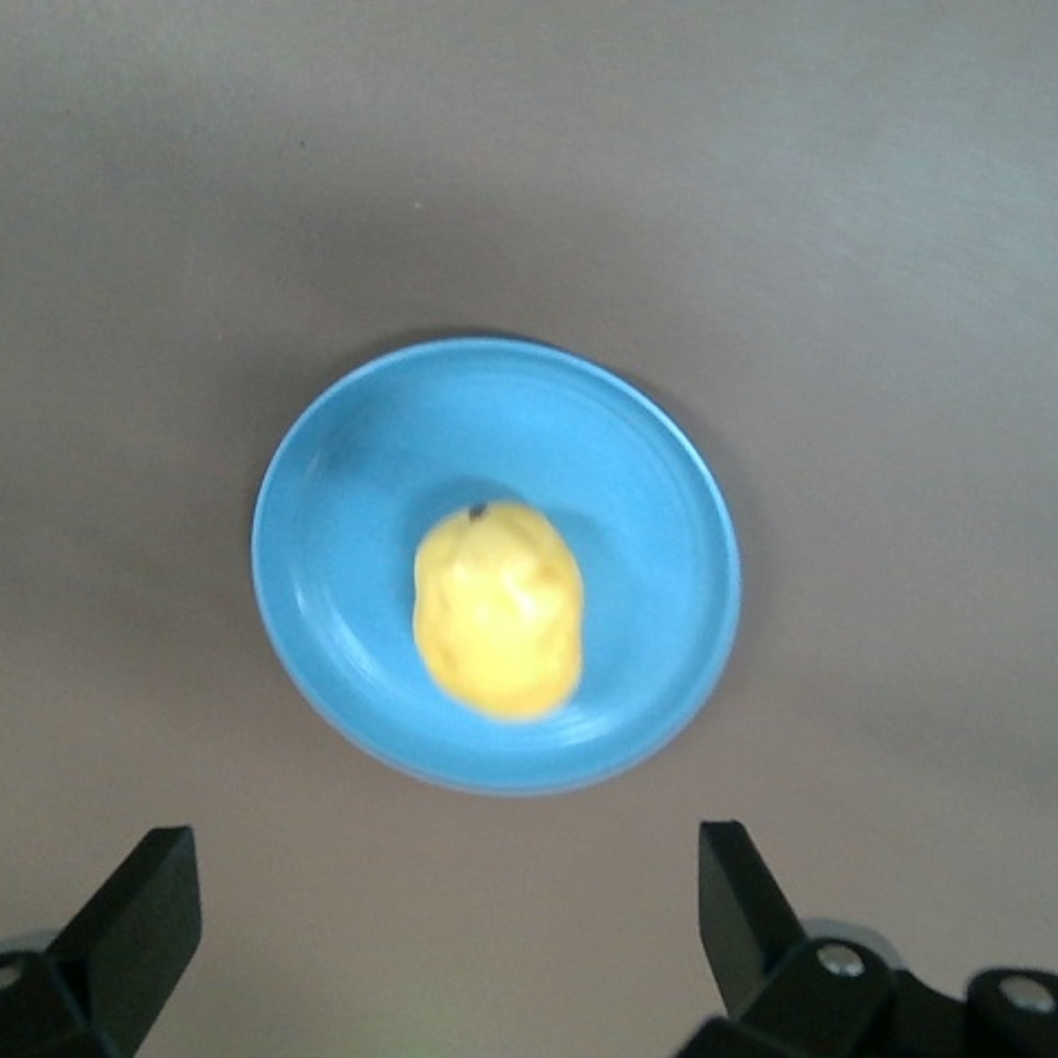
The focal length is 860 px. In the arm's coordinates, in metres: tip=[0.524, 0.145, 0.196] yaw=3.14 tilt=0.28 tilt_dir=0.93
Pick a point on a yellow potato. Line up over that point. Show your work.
Yellow potato: at (497, 618)
Spot straight below the gripper: (544, 553)
Gap right in the image ≈ -0.016 m
Gap up in the image ≈ -0.022 m
Image right, in the arm's axes = (cos(yaw), sin(yaw)) = (cos(3.14), sin(3.14)) = (-1.000, 0.002)
Image up, in the arm's axes = (-sin(yaw), cos(yaw)) = (-0.002, -1.000)
Move = gap right * image right + gap up * image up = -0.016 * (-1.000, 0.002) + (-0.022) * (-0.002, -1.000) = (0.016, 0.022) m
New position = tip + move = (0.524, 0.145) + (0.016, 0.022) = (0.540, 0.167) m
Distance to move = sqrt(0.016^2 + 0.022^2) = 0.027 m
Lined up to begin with (within 0.02 m)? 0.027 >= 0.02, so no
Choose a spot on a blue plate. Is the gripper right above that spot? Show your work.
Blue plate: at (439, 428)
Spot straight below the gripper: (544, 553)
Gap right in the image ≈ -0.046 m
Gap up in the image ≈ 0.038 m
Image right, in the arm's axes = (cos(yaw), sin(yaw)) = (cos(3.14), sin(3.14)) = (-1.000, 0.002)
Image up, in the arm's axes = (-sin(yaw), cos(yaw)) = (-0.002, -1.000)
Move = gap right * image right + gap up * image up = -0.046 * (-1.000, 0.002) + 0.038 * (-0.002, -1.000) = (0.046, -0.038) m
New position = tip + move = (0.524, 0.145) + (0.046, -0.038) = (0.570, 0.107) m
Distance to move = sqrt(0.046^2 + (-0.038)^2) = 0.060 m
Lined up (within 0.02 m)? 0.060 >= 0.02, so no
